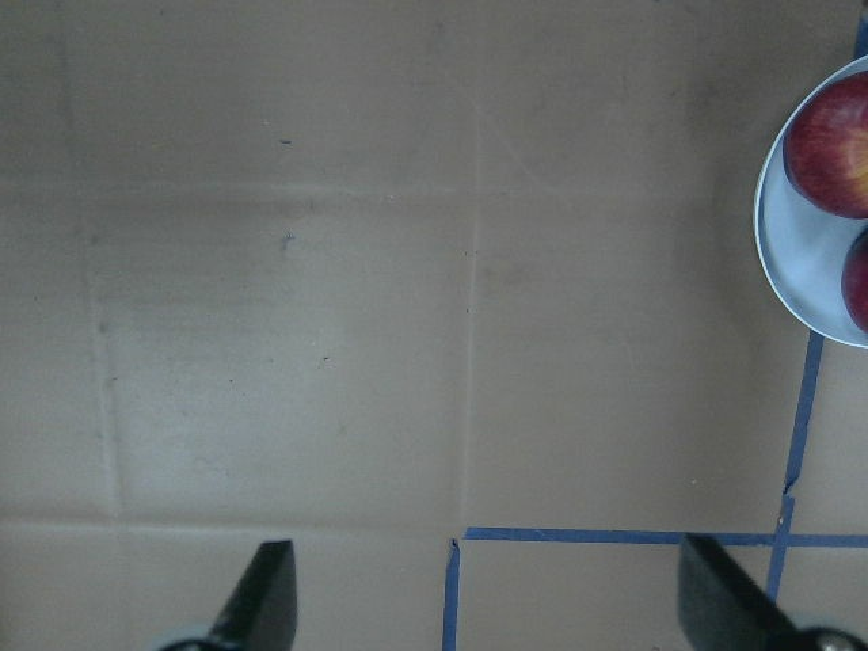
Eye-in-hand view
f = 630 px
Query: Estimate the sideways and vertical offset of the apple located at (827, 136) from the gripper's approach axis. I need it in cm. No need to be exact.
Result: right 19 cm, up 14 cm
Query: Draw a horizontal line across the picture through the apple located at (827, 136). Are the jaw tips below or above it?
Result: below
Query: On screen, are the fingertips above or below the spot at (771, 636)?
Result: above
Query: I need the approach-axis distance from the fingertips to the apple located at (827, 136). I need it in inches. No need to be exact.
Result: 7 in
